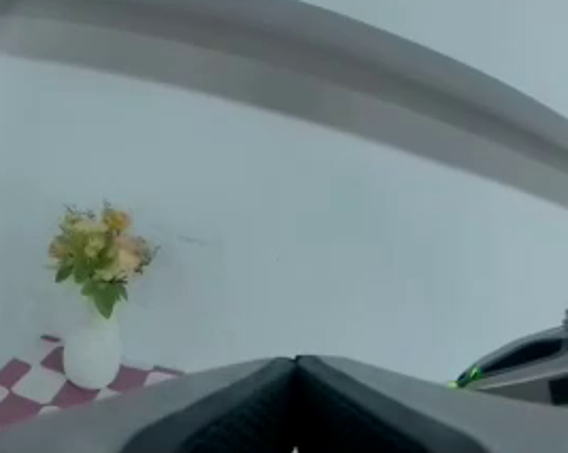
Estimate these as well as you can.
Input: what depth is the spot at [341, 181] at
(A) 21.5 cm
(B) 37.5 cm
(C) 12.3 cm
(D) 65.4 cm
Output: (D) 65.4 cm
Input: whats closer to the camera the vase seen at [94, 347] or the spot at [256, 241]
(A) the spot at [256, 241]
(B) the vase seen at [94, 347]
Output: (B) the vase seen at [94, 347]
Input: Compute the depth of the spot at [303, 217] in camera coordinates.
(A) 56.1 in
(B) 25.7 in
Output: (B) 25.7 in
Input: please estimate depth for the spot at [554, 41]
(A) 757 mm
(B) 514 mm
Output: (B) 514 mm
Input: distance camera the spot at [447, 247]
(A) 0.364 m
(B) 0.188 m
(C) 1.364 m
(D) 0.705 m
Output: (D) 0.705 m
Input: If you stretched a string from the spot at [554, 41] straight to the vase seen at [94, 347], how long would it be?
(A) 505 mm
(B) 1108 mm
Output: (B) 1108 mm
